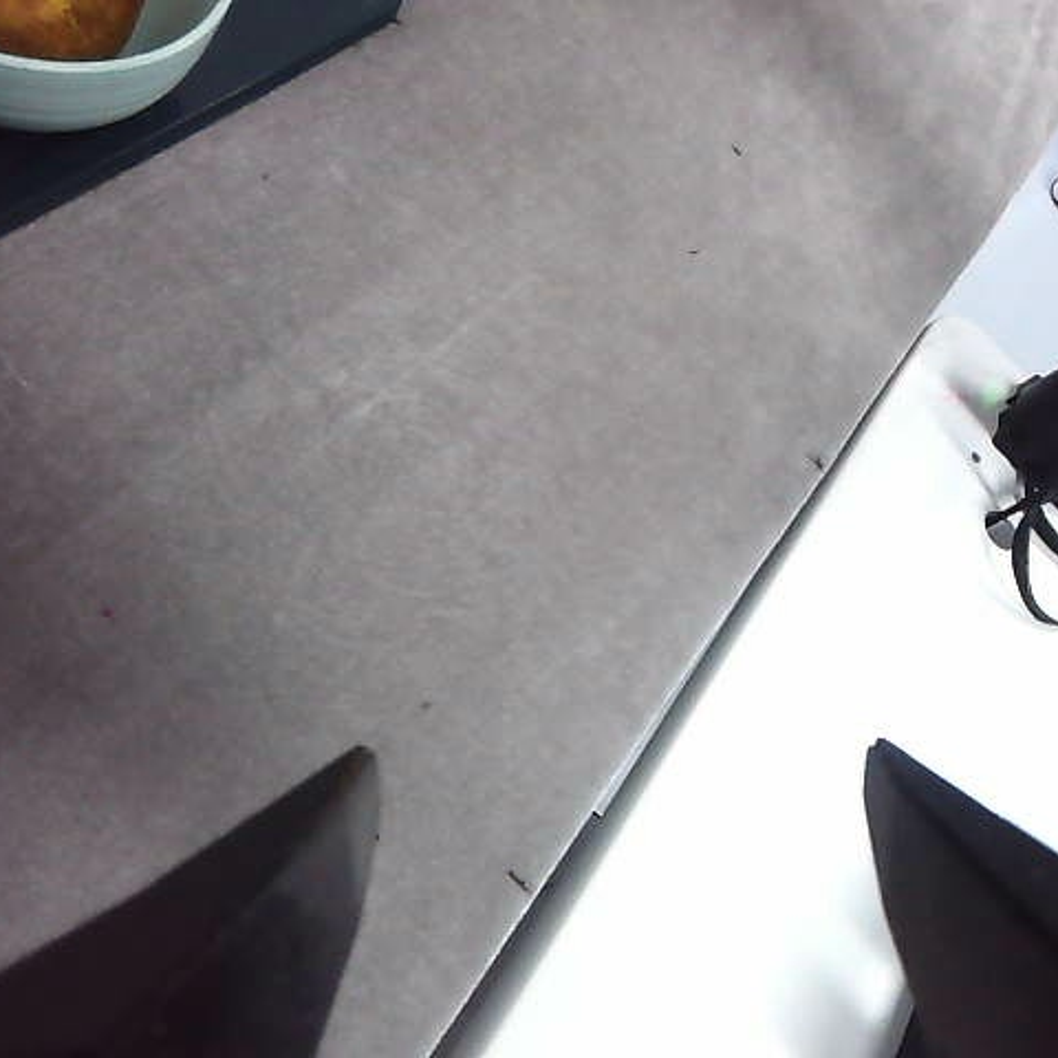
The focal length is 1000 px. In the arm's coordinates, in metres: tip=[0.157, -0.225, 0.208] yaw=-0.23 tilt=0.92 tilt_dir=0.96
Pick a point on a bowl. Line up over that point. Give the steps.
Bowl: pixel (60, 91)
Going straight down, the gripper lands at: (325, 927)
Error right in the image ≈ -0.108 m
Error up in the image ≈ 0.200 m
Image right, in the arm's axes = (cos(yaw), sin(yaw)) = (cos(-0.23), sin(-0.23)) = (0.974, -0.228)
Image up, in the arm's axes = (-sin(yaw), cos(yaw)) = (0.228, 0.974)
Move = error right · image right + error up · image up = -0.108 · (0.974, -0.228) + 0.200 · (0.228, 0.974) = (-0.060, 0.219) m
Target = tip + move = (0.157, -0.225) + (-0.060, 0.219) = (0.097, -0.006) m
Length of the move = √((-0.060)² + 0.219²) = 0.227 m
Lined up to begin with (within 0.02 m)? 0.227 ≥ 0.02, so no
